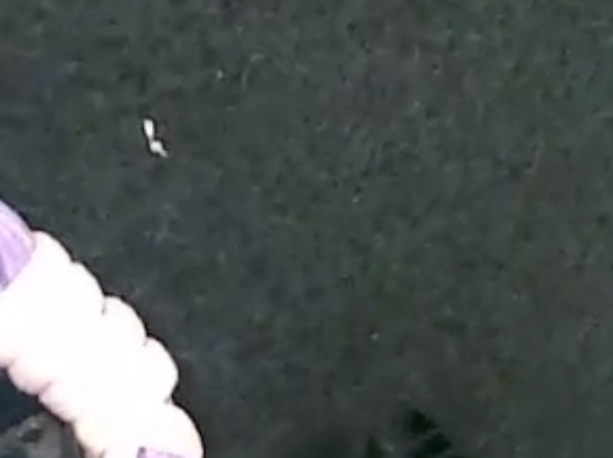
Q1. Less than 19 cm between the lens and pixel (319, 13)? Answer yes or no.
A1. yes

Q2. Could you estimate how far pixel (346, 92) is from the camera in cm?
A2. ~14 cm

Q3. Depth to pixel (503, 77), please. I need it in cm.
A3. ~15 cm

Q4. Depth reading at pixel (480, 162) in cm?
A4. ~15 cm

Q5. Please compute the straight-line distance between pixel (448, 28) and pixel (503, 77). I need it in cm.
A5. ~1 cm

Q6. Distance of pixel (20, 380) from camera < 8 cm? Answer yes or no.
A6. no

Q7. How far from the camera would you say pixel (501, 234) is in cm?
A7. ~15 cm

